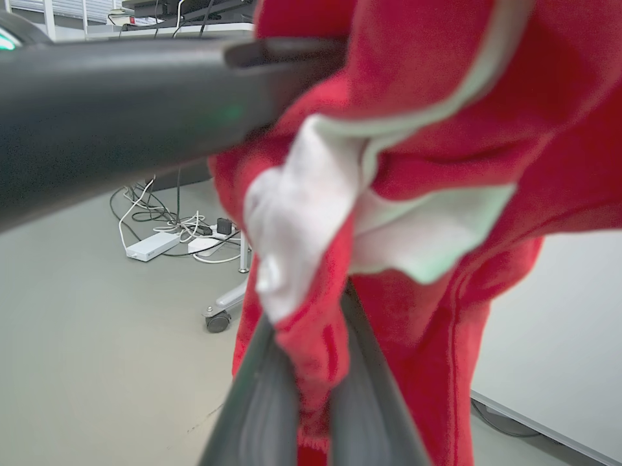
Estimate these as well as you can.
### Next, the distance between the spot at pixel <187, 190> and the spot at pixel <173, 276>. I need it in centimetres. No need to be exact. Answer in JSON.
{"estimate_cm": 94}

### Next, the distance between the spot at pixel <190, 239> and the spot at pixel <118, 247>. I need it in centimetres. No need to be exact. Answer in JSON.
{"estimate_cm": 26}

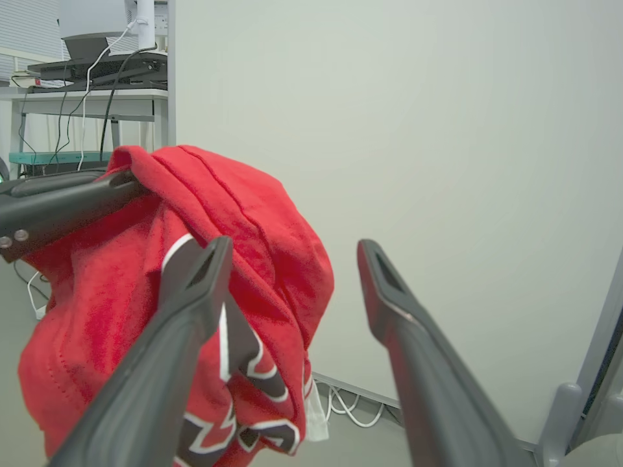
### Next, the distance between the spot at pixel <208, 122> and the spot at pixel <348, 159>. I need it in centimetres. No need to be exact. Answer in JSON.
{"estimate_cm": 36}

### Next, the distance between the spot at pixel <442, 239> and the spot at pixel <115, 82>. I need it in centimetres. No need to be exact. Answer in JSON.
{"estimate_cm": 104}

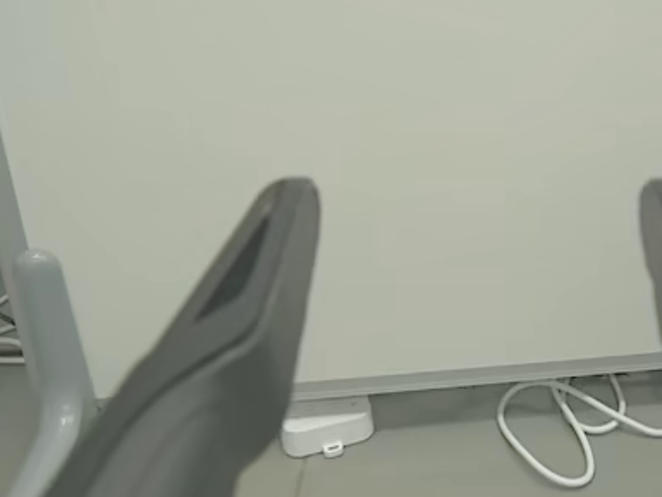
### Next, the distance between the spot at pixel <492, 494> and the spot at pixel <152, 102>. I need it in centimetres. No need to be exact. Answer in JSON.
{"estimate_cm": 47}

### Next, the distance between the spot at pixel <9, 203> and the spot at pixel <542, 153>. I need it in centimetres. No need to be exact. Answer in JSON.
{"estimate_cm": 47}

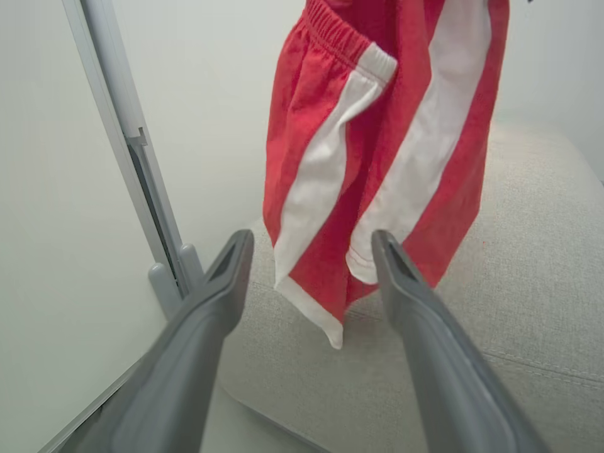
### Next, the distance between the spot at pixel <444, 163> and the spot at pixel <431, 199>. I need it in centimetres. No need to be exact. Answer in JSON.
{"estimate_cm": 2}

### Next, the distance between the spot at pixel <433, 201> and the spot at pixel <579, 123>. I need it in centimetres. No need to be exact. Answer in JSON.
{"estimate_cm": 126}

